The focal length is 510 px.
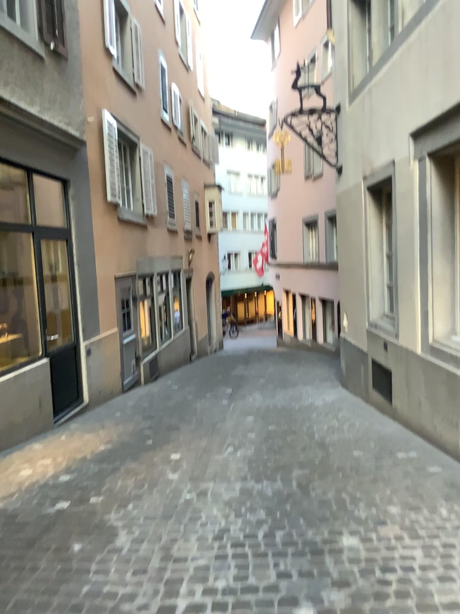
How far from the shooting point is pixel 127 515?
131 inches

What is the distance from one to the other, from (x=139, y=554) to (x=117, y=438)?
6.83ft

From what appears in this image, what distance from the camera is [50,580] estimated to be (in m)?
2.62

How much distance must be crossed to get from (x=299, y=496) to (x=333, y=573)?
97cm

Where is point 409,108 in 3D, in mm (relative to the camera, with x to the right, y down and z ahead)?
(1661, -1766, 4676)

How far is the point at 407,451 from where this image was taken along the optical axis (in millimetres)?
4082

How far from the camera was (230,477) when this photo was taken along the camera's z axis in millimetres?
3898

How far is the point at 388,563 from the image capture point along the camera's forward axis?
259 centimetres

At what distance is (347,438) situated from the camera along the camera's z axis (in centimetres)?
450

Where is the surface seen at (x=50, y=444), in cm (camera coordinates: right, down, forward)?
(-165, 133, 471)

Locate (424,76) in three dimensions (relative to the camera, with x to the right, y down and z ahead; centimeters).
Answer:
(168, -193, 439)

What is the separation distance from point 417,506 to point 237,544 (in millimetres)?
1207

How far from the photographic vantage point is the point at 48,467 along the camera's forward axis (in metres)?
4.22

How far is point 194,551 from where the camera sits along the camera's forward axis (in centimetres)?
281

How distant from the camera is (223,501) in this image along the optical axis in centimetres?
346
